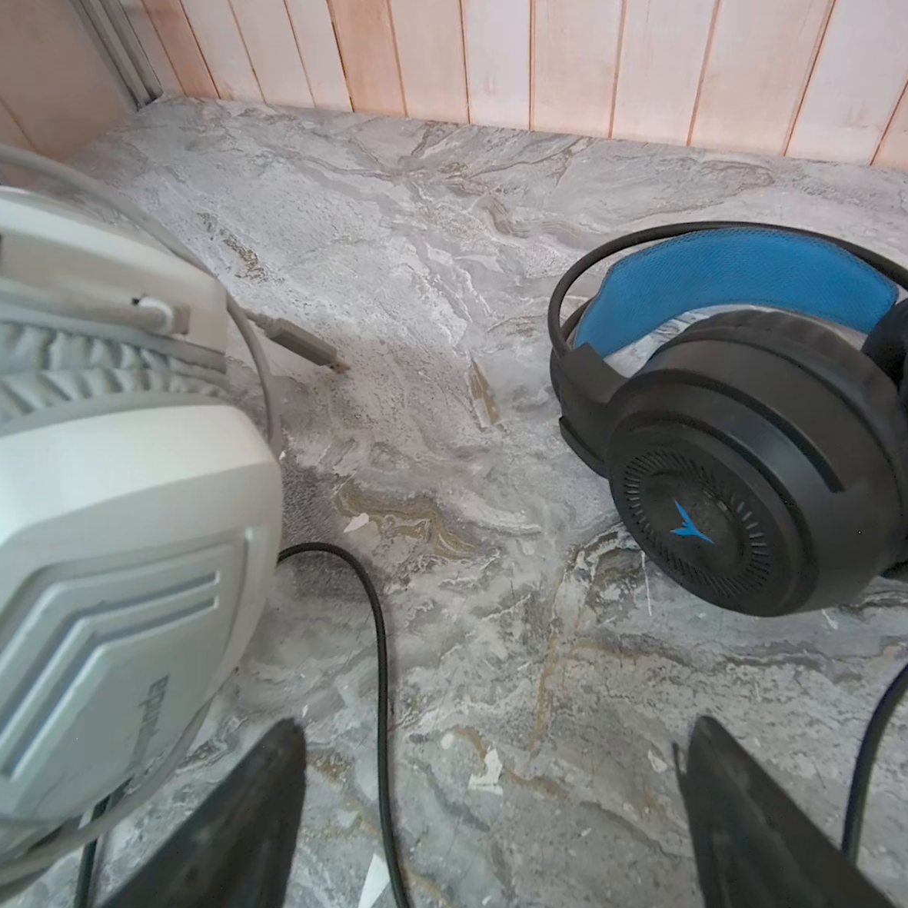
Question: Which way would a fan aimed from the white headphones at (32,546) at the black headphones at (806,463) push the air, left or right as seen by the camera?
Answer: right

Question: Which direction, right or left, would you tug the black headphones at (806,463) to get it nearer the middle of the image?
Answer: left

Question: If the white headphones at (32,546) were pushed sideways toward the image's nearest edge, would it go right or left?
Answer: left

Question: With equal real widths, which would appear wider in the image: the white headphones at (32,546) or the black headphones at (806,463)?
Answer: the white headphones

